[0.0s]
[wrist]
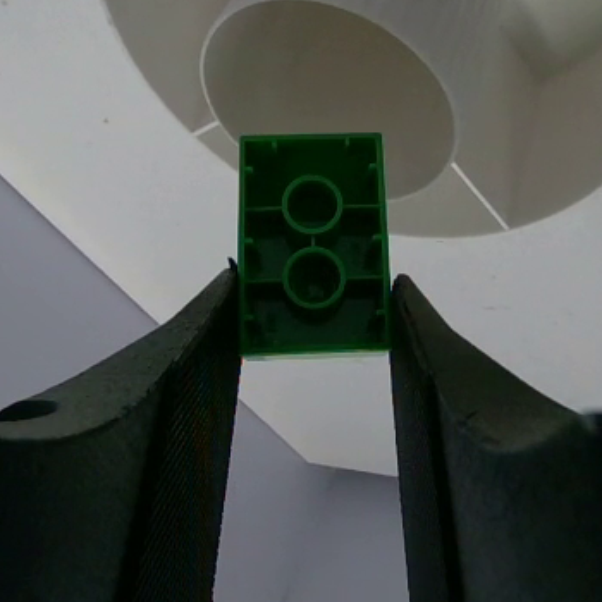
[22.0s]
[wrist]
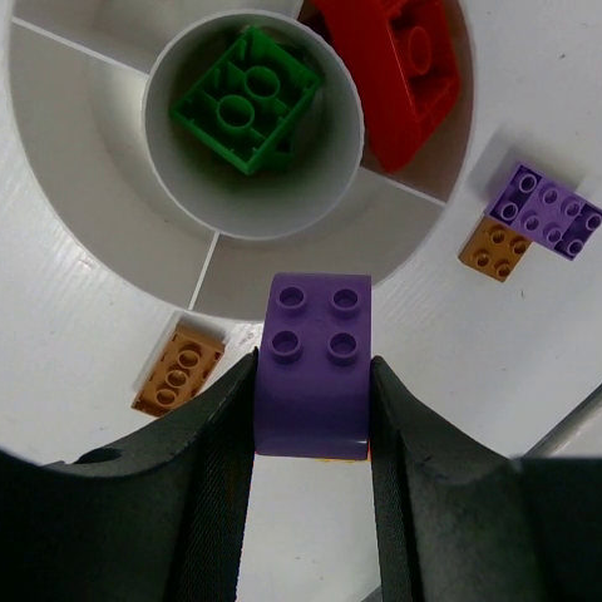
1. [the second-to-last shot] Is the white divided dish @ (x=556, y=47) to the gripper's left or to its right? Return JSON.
{"value": "right"}
